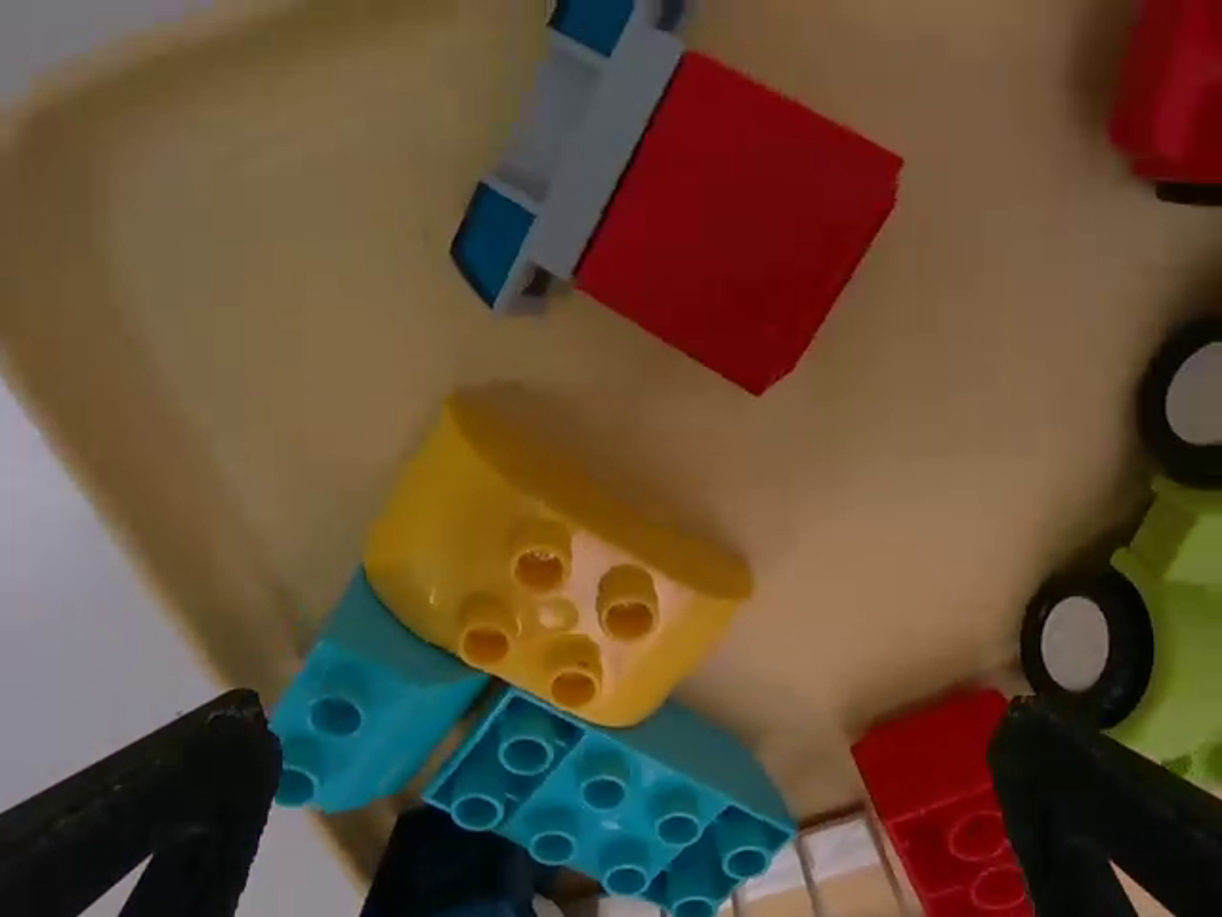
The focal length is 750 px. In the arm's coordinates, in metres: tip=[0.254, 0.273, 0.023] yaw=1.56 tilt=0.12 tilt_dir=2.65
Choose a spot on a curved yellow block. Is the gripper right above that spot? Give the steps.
Curved yellow block: at (545, 585)
Where the gripper would land: (621, 618)
Offset right in the image ≈ -0.012 m
Offset up in the image ≈ 0.006 m
Image right, in the arm's axes = (cos(yaw), sin(yaw)) = (cos(1.56), sin(1.56)) = (0.011, 1.000)
Image up, in the arm's axes = (-sin(yaw), cos(yaw)) = (-1.000, 0.011)
Move = offset right * image right + offset up * image up = -0.012 * (0.011, 1.000) + 0.006 * (-1.000, 0.011) = (-0.006, -0.012) m
Target = tip + move = (0.254, 0.273) + (-0.006, -0.012) = (0.248, 0.261) m
Distance to move = sqrt((-0.006)^2 + (-0.012)^2) = 0.013 m
Lined up (within 0.02 m)? 0.013 < 0.02, so yes
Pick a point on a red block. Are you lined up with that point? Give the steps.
Red block: at (741, 220)
Where the gripper would land: (621, 618)
Offset right in the image ≈ 0.015 m
Offset up in the image ≈ 0.061 m
Image right, in the arm's axes = (cos(yaw), sin(yaw)) = (cos(1.56), sin(1.56)) = (0.011, 1.000)
Image up, in the arm's axes = (-sin(yaw), cos(yaw)) = (-1.000, 0.011)
Move = offset right * image right + offset up * image up = 0.015 * (0.011, 1.000) + 0.061 * (-1.000, 0.011) = (-0.061, 0.016) m
Target = tip + move = (0.254, 0.273) + (-0.061, 0.016) = (0.193, 0.289) m
Distance to move = sqrt((-0.061)^2 + 0.016^2) = 0.063 m
Lined up (within 0.02 m)? 0.063 >= 0.02, so no
